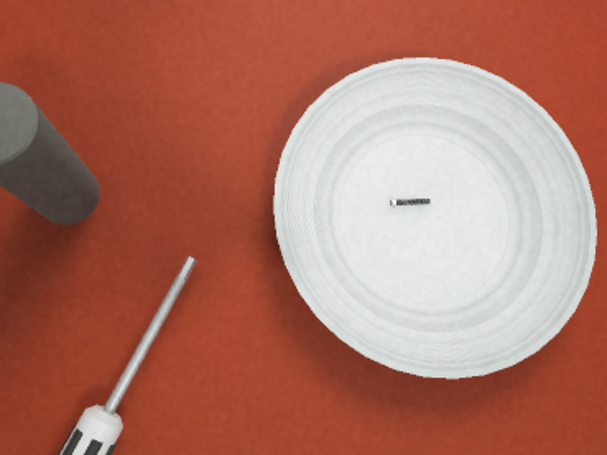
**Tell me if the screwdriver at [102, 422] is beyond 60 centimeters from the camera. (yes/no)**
no

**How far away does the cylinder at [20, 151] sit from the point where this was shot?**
18.2 centimeters

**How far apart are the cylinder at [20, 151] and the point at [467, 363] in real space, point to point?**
19.5 centimeters

